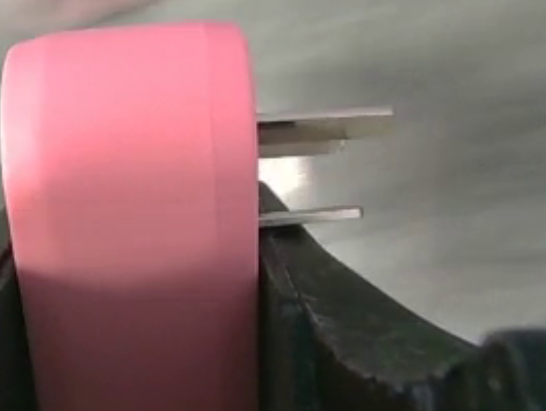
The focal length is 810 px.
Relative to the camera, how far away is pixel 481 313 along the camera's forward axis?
27.4cm

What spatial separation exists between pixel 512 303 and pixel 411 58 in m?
0.09

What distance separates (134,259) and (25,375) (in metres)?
0.02

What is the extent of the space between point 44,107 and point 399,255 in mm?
200

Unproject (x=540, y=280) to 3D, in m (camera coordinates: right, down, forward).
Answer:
(0.083, 0.022, 0.267)

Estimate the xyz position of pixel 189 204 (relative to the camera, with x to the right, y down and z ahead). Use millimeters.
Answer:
(-10, 0, 99)

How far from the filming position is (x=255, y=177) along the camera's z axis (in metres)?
0.10

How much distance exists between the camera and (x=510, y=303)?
0.888 ft

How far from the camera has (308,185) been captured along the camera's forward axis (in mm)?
290

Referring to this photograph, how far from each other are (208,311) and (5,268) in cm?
2.6

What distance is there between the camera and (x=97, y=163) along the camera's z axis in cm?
9.7

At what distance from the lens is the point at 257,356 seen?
0.11 metres

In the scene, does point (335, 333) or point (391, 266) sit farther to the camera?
point (391, 266)

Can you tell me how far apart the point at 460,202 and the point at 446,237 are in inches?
0.49

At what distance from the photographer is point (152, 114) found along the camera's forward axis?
0.10 meters

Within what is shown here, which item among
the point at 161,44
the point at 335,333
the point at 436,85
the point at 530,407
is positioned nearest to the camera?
the point at 530,407

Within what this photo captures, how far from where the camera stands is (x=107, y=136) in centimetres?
9.7

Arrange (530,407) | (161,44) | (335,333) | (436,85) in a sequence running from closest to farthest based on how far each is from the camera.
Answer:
(530,407) → (335,333) → (161,44) → (436,85)

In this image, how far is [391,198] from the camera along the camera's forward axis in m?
0.28

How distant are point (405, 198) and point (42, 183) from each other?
19.6 centimetres

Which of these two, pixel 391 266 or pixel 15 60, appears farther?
pixel 391 266

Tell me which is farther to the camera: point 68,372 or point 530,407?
point 68,372

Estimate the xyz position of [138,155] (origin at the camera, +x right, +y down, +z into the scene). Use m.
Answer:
(-0.016, -0.006, 0.097)
